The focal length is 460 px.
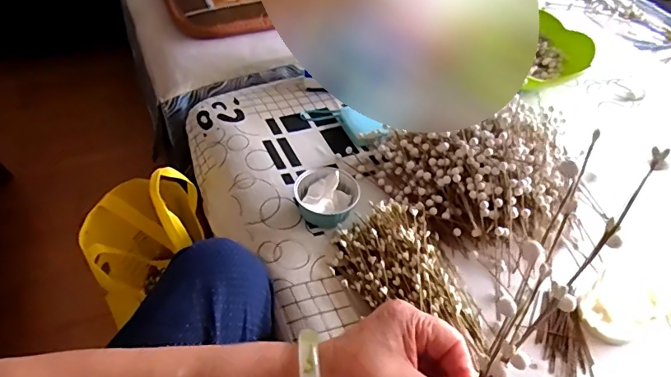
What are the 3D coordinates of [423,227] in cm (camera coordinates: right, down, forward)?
(10.5, 4.7, 55.7)

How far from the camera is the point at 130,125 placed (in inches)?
53.79

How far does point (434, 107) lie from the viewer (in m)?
0.873

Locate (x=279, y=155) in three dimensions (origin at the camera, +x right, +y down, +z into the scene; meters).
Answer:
(-0.081, -0.048, 0.672)

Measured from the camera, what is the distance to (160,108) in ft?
2.673

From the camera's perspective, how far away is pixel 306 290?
524mm

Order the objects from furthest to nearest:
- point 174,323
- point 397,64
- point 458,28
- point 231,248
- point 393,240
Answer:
point 458,28 → point 397,64 → point 393,240 → point 231,248 → point 174,323

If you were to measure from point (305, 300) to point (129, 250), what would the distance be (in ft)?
1.506

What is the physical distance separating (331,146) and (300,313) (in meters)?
0.276

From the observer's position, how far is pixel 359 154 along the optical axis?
26.60 inches

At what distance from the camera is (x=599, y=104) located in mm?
813

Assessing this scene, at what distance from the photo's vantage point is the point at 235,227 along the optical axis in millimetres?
608

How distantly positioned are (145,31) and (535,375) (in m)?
0.901

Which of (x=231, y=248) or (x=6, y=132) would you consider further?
(x=6, y=132)

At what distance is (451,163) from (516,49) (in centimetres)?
53.7

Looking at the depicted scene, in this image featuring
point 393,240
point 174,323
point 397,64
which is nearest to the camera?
point 174,323

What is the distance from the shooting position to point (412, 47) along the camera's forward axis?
1.030m

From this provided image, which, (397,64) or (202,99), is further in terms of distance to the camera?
(397,64)

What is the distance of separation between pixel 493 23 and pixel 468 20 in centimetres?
5.5

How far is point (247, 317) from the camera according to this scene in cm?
45.7

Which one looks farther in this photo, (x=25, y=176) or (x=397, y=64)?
(x=25, y=176)

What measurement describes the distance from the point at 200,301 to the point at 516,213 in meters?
0.375

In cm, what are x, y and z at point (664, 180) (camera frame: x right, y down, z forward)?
(48.2, -1.1, 69.0)
